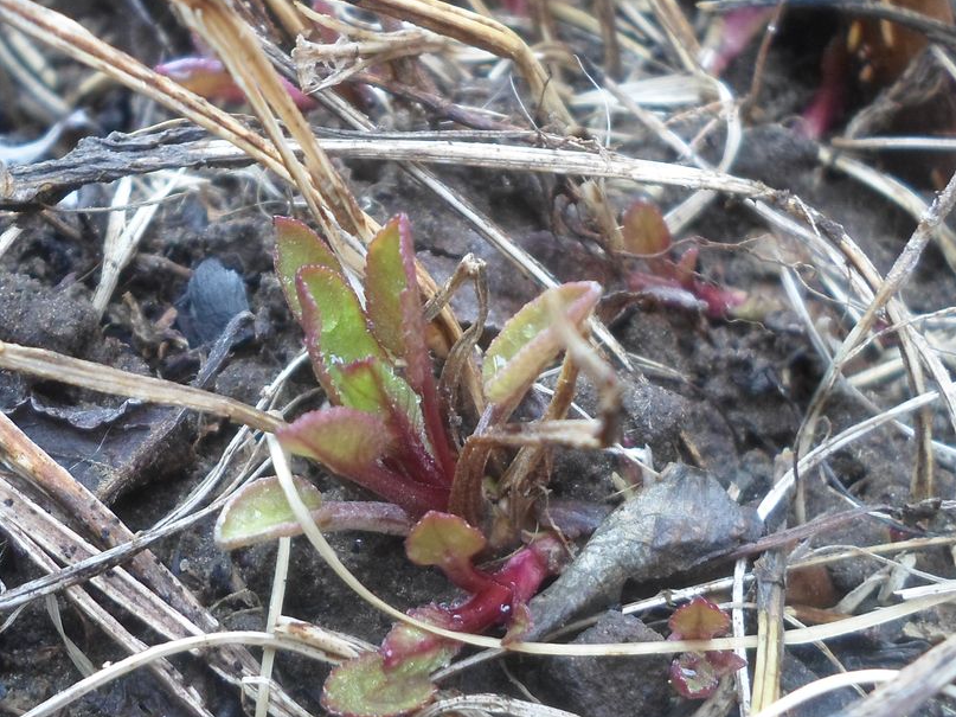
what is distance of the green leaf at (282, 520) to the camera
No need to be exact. 6 inches
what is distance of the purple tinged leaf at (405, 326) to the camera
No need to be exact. 6 inches
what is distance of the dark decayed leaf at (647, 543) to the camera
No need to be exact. 6 inches
